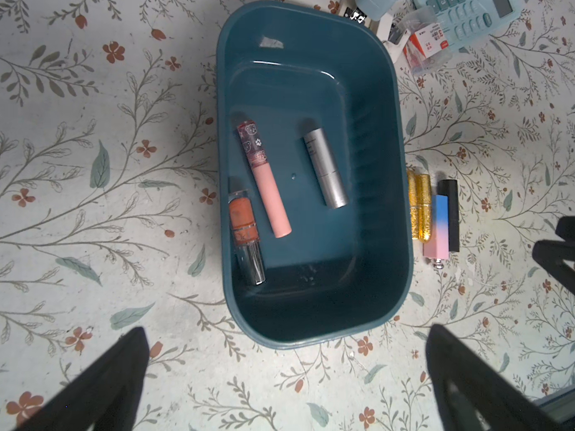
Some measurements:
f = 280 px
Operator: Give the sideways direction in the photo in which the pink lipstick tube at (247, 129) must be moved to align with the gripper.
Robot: right
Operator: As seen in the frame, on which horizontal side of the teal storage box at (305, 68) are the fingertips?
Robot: left
